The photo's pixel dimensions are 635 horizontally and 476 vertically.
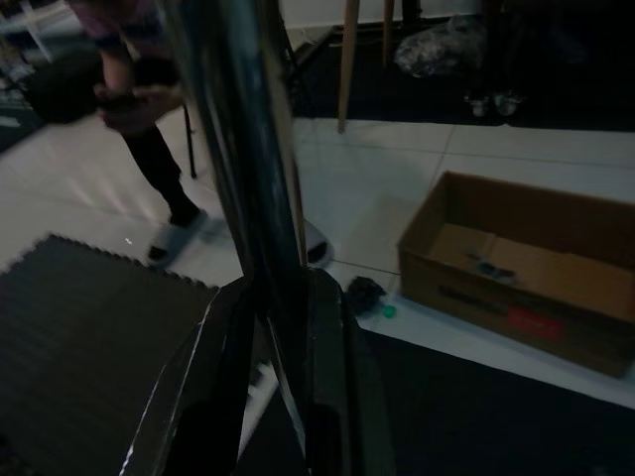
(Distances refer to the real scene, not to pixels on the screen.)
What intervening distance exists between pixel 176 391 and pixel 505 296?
31.72 inches

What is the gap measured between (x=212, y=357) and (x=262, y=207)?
3.0 centimetres

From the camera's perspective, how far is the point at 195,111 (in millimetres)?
74

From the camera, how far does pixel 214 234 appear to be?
1305 millimetres

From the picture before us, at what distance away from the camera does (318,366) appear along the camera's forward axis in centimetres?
6.8

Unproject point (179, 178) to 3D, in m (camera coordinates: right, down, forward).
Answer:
(-0.434, -0.183, 1.253)

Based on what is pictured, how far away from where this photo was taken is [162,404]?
6.6 cm

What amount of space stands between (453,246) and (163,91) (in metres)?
0.792

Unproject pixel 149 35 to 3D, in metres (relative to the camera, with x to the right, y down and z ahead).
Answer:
(-0.413, -0.494, 0.974)

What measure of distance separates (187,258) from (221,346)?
1239 mm

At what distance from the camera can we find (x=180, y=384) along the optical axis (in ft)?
0.223

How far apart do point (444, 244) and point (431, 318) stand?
0.227 metres

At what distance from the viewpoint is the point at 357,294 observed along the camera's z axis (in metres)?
0.951

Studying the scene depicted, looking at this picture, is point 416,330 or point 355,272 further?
point 355,272

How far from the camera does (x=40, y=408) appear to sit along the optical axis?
3.158 ft

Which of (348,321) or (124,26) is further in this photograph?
(124,26)

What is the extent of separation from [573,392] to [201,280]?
3.062 ft

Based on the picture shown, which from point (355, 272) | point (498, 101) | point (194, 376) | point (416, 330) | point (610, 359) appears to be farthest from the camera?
point (498, 101)

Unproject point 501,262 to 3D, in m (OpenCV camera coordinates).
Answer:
(0.448, 0.063, 0.979)

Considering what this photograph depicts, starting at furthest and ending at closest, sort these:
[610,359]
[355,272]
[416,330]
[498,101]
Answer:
[498,101], [355,272], [416,330], [610,359]

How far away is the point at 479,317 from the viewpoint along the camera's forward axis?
33.84 inches

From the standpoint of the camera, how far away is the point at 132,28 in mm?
953

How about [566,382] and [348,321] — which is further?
[566,382]
